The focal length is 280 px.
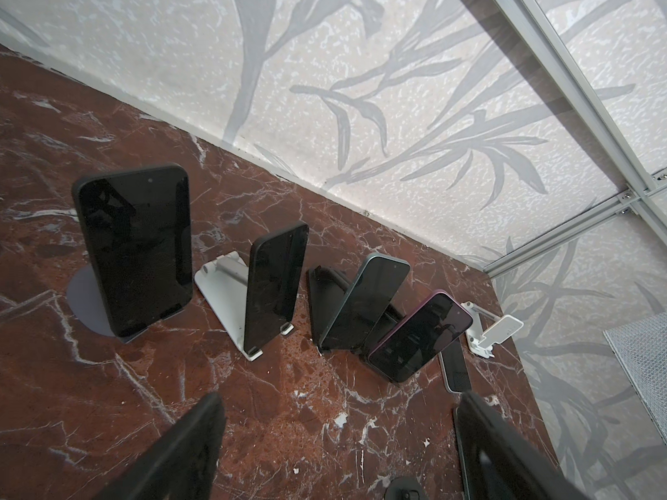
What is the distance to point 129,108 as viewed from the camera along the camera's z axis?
412 mm

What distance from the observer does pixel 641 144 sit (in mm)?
547

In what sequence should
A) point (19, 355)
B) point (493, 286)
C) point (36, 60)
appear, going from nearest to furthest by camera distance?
point (19, 355) → point (36, 60) → point (493, 286)

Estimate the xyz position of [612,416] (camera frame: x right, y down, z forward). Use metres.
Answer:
(0.592, 0.330, 0.577)

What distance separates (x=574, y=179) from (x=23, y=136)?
936 millimetres

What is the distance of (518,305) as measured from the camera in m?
0.79

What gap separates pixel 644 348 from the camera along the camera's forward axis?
1.624 ft

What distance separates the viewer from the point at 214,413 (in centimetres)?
8.9

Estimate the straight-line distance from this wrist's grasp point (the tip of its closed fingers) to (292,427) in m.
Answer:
0.28

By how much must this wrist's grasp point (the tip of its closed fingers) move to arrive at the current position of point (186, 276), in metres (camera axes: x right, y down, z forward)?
(-0.145, -0.027, 0.186)

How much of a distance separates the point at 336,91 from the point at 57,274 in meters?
0.42

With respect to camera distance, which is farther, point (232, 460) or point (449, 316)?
point (449, 316)

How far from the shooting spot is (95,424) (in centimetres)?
24.4

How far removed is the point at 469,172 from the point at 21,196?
68.7cm

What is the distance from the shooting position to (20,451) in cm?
21.7

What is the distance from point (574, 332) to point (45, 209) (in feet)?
3.24

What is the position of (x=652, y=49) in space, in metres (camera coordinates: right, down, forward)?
(0.493, -0.290, 0.417)

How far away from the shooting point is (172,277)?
26.6 cm

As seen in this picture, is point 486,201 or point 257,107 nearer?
point 257,107

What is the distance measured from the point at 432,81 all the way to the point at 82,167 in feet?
1.63

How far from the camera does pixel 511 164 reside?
1.903 ft

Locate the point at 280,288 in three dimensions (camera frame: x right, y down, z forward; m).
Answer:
(-0.057, 0.039, 0.307)

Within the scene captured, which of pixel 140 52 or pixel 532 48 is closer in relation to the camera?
pixel 532 48

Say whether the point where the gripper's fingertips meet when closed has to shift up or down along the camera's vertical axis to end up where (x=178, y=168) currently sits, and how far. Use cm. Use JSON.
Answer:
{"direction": "up", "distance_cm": 10.8}

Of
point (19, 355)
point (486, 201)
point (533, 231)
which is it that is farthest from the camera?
point (533, 231)

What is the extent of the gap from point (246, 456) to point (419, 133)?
525mm

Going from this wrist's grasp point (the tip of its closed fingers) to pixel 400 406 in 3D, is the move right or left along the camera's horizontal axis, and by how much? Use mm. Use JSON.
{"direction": "right", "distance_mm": 102}
